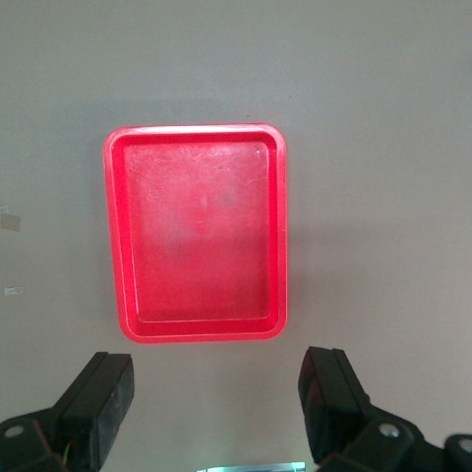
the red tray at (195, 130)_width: 26.4 cm
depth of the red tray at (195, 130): 55.0 cm
